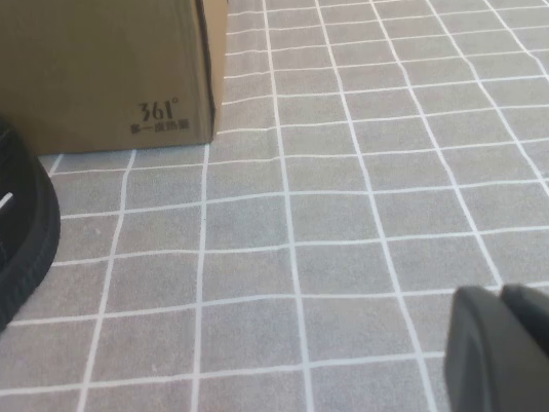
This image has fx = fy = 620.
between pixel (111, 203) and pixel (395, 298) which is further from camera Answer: pixel (111, 203)
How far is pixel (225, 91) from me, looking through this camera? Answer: roughly 17.9 inches
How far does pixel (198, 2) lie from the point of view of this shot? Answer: roughly 13.5 inches
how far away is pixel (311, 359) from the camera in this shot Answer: roughly 10.6 inches
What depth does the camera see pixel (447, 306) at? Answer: roughly 11.3 inches
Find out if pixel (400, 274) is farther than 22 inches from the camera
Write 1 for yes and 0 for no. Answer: 0
